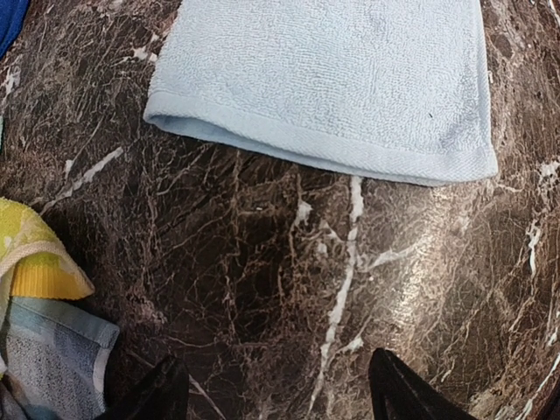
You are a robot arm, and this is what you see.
in the cam frame, jaws up or down toward the long light blue towel at (368,87)
Answer in a sentence.
To face the long light blue towel at (368,87) head-on, the arm should shift in its camera frame up.

The yellow towel at (38,269) closer than 0.1m to the fingertips? True or false?
false

How far ahead, along the approach direction, is the long light blue towel at (368,87) from the gripper fingers? Give it in m. Answer in a sentence.
To be level with the long light blue towel at (368,87), the gripper must still advance 0.080m.

If I wanted my jaws lined up with the long light blue towel at (368,87), how far would I slide sideways? Give it in m. Answer in a sentence.
The left/right gap between the gripper fingers and the long light blue towel at (368,87) measures 0.043m right.

